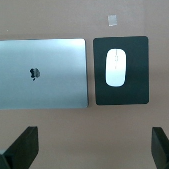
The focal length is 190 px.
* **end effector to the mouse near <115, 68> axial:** 41.7 cm
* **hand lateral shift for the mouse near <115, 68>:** right 3.5 cm
